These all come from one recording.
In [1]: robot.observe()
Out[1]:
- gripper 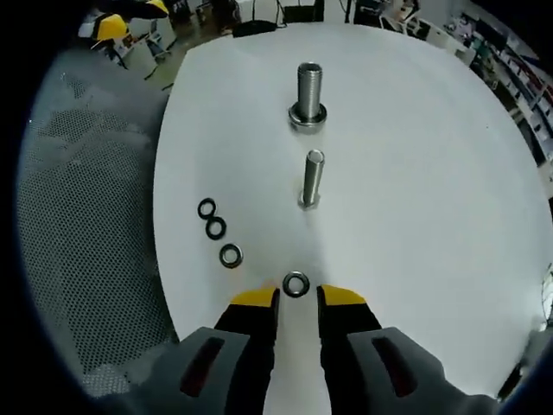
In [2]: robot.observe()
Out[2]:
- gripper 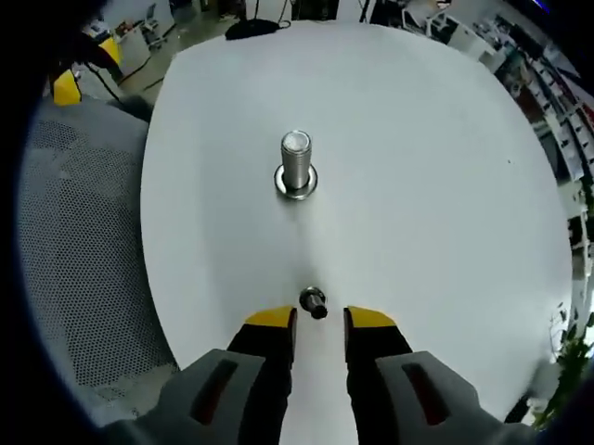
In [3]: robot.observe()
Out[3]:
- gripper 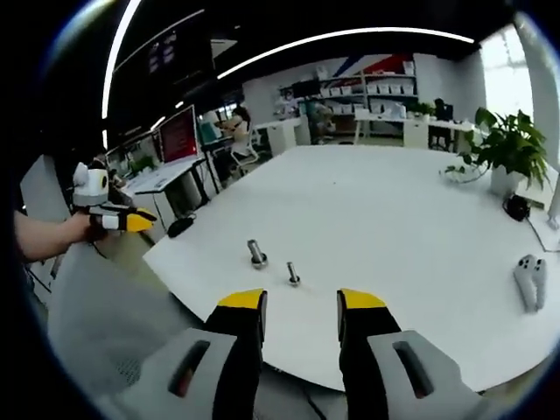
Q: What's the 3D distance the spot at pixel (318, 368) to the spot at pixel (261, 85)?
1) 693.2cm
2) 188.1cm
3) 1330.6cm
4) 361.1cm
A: 1)
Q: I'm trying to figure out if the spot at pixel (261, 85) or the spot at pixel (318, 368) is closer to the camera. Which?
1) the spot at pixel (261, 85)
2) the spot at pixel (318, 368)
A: 2)
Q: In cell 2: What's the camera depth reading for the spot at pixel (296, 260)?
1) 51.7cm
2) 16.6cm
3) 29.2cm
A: 2)
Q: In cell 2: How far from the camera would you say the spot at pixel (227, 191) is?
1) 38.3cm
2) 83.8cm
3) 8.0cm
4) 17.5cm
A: 4)
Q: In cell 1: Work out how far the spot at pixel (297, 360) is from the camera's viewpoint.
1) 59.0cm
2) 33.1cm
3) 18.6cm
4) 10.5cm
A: 4)
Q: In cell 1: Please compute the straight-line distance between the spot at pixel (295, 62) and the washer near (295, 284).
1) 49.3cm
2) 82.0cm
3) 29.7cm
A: 3)
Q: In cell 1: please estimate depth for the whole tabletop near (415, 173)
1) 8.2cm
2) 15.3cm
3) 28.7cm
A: 2)
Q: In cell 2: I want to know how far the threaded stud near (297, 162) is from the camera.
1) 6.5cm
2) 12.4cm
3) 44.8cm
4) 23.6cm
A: 2)
